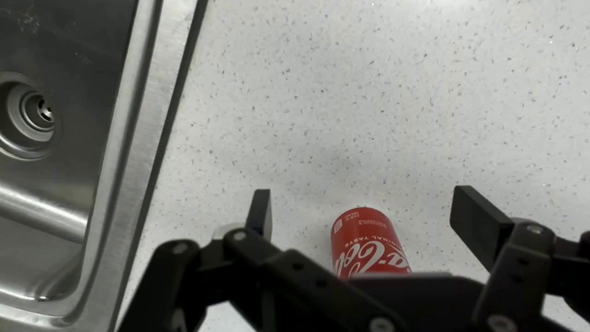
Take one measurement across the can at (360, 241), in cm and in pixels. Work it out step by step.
Physical size ≈ 5.4 cm
Opposite edges: (331, 244), (397, 239)
Size in pixels = √((397 − 331)² + (244 − 239)²) = 66 px
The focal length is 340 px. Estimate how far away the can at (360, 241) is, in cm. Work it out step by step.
Depth = focal length × physical size ÷ size in pixels = 340 × 5.4 ÷ 66 = 27.8 cm
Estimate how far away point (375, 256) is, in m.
0.239
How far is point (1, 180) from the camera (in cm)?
44.3
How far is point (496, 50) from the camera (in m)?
0.251
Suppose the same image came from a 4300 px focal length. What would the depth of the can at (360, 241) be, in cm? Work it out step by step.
Depth = focal length × physical size ÷ size in pixels = 4300 × 5.4 ÷ 66 = 351.8 cm
